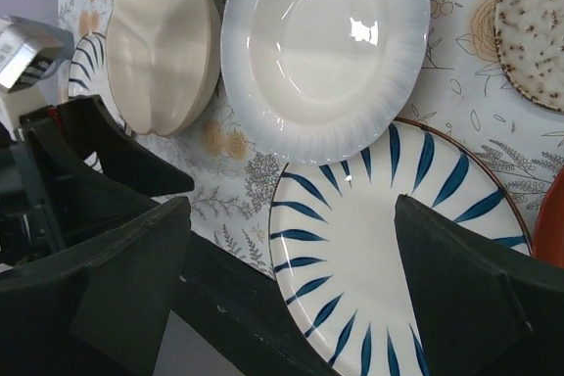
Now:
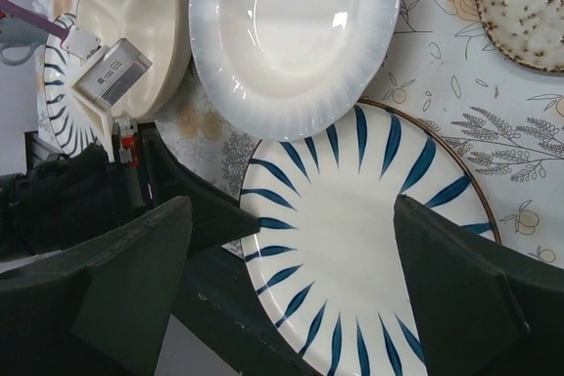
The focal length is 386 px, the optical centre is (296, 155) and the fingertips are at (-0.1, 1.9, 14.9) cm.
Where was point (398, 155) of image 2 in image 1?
[430, 171]
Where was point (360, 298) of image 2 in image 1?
[391, 308]
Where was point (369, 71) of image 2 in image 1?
[396, 106]
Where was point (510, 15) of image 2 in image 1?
[527, 58]
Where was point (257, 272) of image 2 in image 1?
[286, 283]
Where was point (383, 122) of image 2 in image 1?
[416, 140]
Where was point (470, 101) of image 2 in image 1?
[488, 134]
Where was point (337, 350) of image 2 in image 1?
[366, 359]
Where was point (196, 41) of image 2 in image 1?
[226, 67]
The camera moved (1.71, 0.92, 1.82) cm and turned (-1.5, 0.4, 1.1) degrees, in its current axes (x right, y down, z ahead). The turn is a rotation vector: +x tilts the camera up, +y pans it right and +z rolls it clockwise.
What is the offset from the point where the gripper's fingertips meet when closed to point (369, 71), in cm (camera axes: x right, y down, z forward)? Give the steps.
Same point in image 1: (396, 106)
Lens distortion: small
With the camera's turn undone = (396, 106) rotated by (1.5, -0.4, -1.1) degrees = (392, 94)
Disparity in x = 392 − 369 = 23 px
Pixels from centre = 392 − 296 = 96 px
Depth = (focal length × move right − pixels from centre × move ahead) ÷ disparity = (386 × 1.71 − 96 × 1.82) ÷ 23 = (660.06 − 174.72) ÷ 23 = 485.34 ÷ 23 = 21.1 cm
Right of the camera = (x − centre x) × depth ÷ focal length = (369 − 296) × 21.1 ÷ 386 = 4.0 cm
Down from the camera = (y − centre y) × depth ÷ focal length = (71 − 155) × 21.1 ÷ 386 = -4.6 cm
Offset = (right, down, depth) − fingertips = (4.0, -4.6, 21.1) − (-0.1, 1.9, 14.9) = (4.1, -6.5, 6.2) cm
Between the fingers? no
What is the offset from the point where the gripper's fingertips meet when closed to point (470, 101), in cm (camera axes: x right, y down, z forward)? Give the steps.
Same point in image 1: (488, 134)
Lens distortion: small
With the camera's turn undone = (488, 134) rotated by (1.5, -0.4, -1.1) degrees = (484, 120)
Disparity in y = 120 − 101 = 19 px
Pixels from centre = 120 − 155 = -35 px
Depth = (focal length × move down − pixels from centre × move ahead) ÷ disparity = (386 × 0.92 − (-35) × 1.82) ÷ 19 = (355.12 − (-63.7)) ÷ 19 = 418.82 ÷ 19 = 22.0 cm
Right of the camera = (x − centre x) × depth ÷ focal length = (470 − 296) × 22.0 ÷ 386 = 9.9 cm
Down from the camera = (y − centre y) × depth ÷ focal length = (101 − 155) × 22.0 ÷ 386 = -3.1 cm
Offset = (right, down, depth) − fingertips = (9.9, -3.1, 22.0) − (-0.1, 1.9, 14.9) = (10.0, -5.0, 7.1) cm
Between the fingers? no
